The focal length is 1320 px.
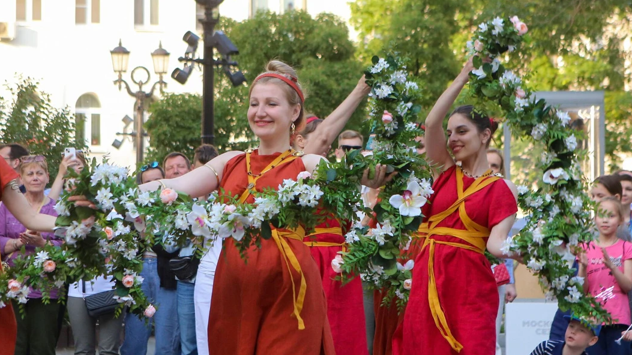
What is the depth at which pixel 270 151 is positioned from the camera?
21.7ft

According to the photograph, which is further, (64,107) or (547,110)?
(64,107)

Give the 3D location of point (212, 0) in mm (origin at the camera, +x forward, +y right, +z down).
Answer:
(17196, -1355, -2307)

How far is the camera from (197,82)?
150ft

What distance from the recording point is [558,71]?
3668 centimetres

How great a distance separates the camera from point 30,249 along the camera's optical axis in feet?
39.0

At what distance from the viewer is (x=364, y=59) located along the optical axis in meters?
38.5

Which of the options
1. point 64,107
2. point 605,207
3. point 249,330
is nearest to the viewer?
point 249,330

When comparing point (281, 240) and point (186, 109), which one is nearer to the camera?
point (281, 240)

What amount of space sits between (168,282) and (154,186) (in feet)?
18.3

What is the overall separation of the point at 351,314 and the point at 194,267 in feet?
11.8

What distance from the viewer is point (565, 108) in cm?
1742

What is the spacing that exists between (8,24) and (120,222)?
37416 millimetres

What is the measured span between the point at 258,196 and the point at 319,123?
193cm

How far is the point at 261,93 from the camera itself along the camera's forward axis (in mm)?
6556

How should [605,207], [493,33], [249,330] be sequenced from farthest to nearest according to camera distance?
[605,207] → [493,33] → [249,330]

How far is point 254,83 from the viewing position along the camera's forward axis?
674 centimetres

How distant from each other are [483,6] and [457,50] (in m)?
8.11

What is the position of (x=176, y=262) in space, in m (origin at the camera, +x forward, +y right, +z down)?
(11.82, -1.25, 0.77)

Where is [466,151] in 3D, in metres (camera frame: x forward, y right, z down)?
(7.65, 0.87, -0.15)

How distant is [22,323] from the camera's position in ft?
39.0

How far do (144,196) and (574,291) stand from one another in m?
2.79
